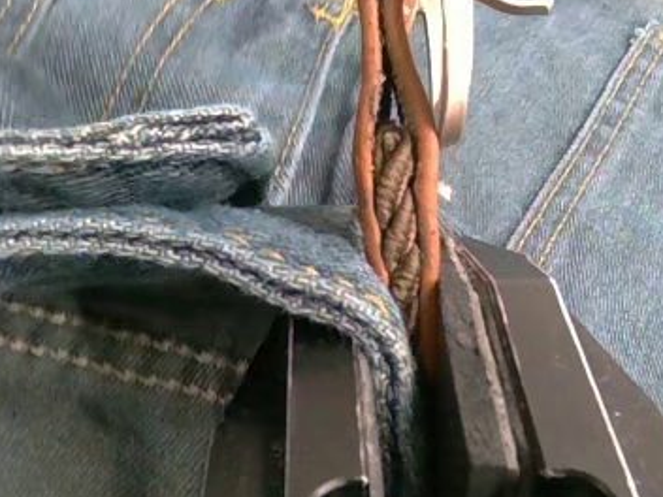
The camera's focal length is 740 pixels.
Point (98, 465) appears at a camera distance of 0.096 m.
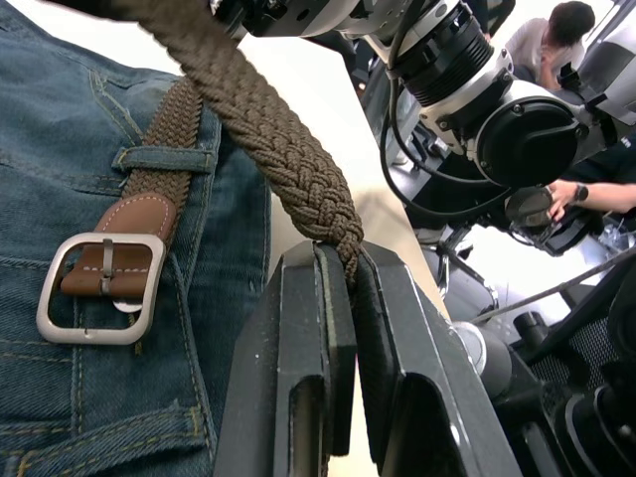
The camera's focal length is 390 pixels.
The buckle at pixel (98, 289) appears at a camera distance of 0.146 m.
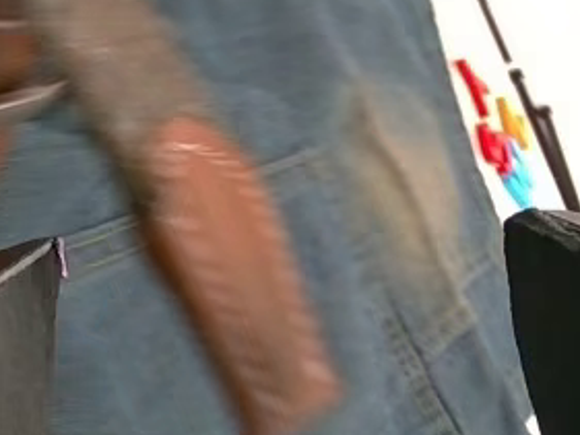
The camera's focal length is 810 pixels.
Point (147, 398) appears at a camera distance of 0.213 m.
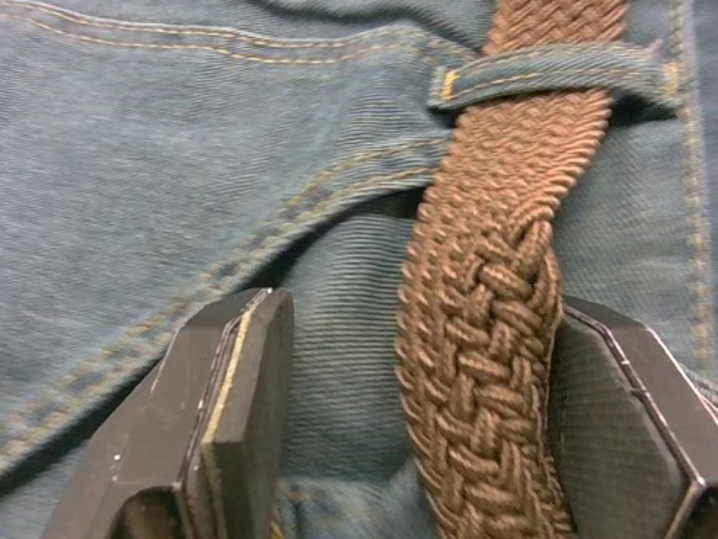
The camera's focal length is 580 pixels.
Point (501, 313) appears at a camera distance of 0.079 m.
